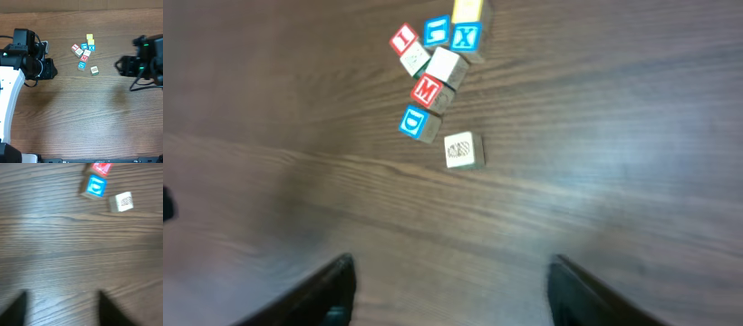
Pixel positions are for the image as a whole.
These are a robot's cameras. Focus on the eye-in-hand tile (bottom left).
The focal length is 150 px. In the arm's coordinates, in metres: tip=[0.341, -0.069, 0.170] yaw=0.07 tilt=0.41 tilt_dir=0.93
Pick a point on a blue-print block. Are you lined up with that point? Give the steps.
Blue-print block: at (95, 186)
Spot straight below the gripper: (33, 249)
Offset right in the image ≈ 0.102 m
Offset up in the image ≈ 0.108 m
Image right, in the arm's axes = (cos(yaw), sin(yaw)) = (cos(0.07), sin(0.07)) = (0.998, 0.070)
Image up, in the arm's axes = (-sin(yaw), cos(yaw)) = (-0.070, 0.998)
Move = offset right × image right + offset up × image up = 0.102 × (0.998, 0.070) + 0.108 × (-0.070, 0.998) = (0.094, 0.115) m
Target = tip + move = (0.341, -0.069) + (0.094, 0.115) = (0.435, 0.046) m
Length of the move = √(0.094² + 0.115²) = 0.149 m
Lined up (within 0.02 m)? 0.149 ≥ 0.02, so no
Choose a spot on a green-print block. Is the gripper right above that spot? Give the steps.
Green-print block: at (122, 201)
Spot straight below the gripper: (33, 249)
Offset right in the image ≈ 0.158 m
Offset up in the image ≈ 0.087 m
Image right, in the arm's axes = (cos(yaw), sin(yaw)) = (cos(0.07), sin(0.07)) = (0.998, 0.070)
Image up, in the arm's axes = (-sin(yaw), cos(yaw)) = (-0.070, 0.998)
Move = offset right × image right + offset up × image up = 0.158 × (0.998, 0.070) + 0.087 × (-0.070, 0.998) = (0.152, 0.098) m
Target = tip + move = (0.341, -0.069) + (0.152, 0.098) = (0.493, 0.029) m
Length of the move = √(0.152² + 0.098²) = 0.181 m
Lined up (within 0.02 m)? 0.181 ≥ 0.02, so no
